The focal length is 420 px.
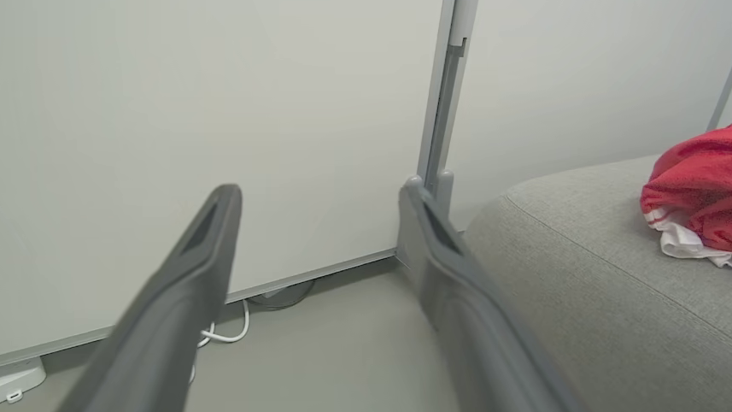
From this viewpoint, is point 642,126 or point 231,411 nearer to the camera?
point 231,411

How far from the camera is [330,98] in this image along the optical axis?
0.66 metres

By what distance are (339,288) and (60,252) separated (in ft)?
1.70

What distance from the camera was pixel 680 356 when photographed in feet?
1.27

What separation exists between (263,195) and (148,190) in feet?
0.57

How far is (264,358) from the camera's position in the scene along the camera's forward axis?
28.37 inches

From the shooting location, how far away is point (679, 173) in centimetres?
42.2

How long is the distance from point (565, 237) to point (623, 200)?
10.1 cm

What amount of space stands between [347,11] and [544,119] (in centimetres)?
55.6

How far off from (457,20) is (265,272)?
0.56m

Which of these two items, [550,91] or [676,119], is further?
[676,119]

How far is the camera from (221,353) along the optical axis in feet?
2.35

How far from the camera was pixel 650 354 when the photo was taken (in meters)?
0.41

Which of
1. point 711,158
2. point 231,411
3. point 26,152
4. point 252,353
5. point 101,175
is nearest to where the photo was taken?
point 711,158

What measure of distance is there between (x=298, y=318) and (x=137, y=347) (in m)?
0.78

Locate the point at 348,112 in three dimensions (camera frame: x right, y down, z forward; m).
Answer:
(-0.028, -0.156, 0.685)

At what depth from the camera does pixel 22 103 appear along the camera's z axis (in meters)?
0.45

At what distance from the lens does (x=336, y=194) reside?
752 millimetres

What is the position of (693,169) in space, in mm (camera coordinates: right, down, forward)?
(312, -35, 412)

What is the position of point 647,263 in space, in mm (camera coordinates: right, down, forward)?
(281, 57, 440)

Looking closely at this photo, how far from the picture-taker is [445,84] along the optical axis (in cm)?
77.4

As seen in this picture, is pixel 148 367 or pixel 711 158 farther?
pixel 711 158

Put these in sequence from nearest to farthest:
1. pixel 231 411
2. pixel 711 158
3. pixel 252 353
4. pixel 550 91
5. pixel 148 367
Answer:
pixel 148 367
pixel 711 158
pixel 231 411
pixel 252 353
pixel 550 91
